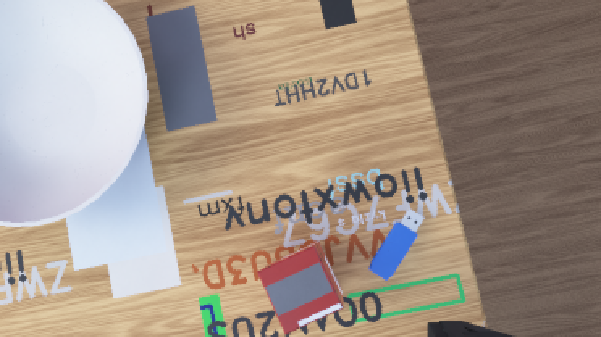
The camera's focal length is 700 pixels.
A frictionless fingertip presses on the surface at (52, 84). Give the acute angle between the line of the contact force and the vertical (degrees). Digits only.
0

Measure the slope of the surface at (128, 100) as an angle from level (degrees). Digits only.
44

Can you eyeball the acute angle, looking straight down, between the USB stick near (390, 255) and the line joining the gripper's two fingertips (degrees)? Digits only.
56

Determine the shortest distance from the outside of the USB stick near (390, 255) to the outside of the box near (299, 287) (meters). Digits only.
0.023

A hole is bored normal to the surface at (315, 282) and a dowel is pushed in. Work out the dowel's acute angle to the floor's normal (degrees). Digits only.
0

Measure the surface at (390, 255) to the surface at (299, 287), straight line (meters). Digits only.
0.115

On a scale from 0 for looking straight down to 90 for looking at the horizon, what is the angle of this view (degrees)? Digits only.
5

